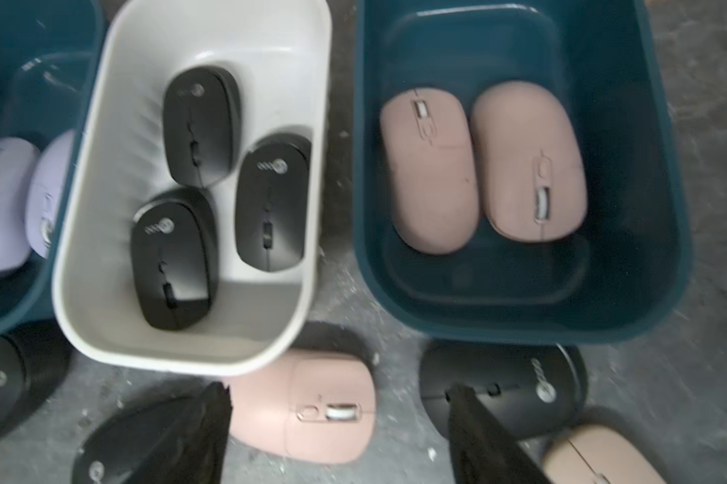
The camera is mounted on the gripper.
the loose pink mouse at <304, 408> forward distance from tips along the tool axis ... 67 mm
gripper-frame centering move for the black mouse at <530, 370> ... 106 mm to the right, 77 mm down
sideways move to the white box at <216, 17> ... 101 mm to the left
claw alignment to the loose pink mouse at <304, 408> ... 23 mm to the left, 102 mm down
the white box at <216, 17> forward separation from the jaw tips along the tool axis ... 237 mm
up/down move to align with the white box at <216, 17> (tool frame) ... 92 mm up
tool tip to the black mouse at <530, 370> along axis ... 72 mm
